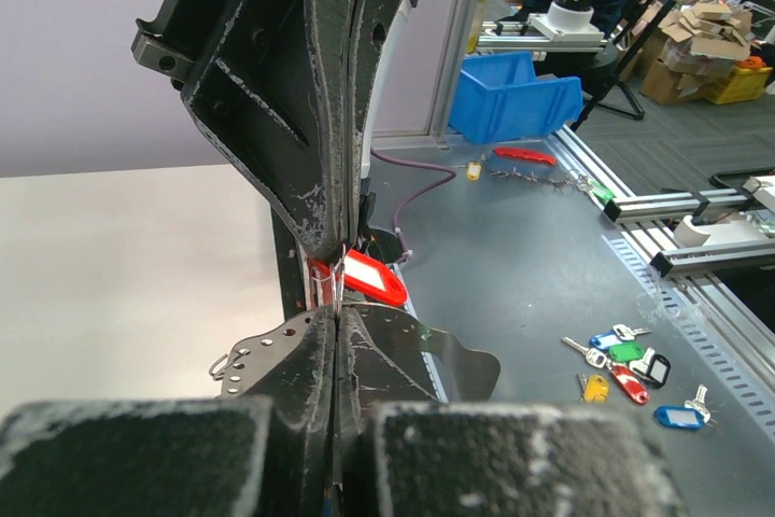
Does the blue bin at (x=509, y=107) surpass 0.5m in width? no
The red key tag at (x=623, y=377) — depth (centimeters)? 53.2cm
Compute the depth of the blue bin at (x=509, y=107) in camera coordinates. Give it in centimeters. 82.9cm
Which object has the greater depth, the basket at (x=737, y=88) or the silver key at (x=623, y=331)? the basket
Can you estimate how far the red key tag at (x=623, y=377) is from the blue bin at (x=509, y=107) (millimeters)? 508mm
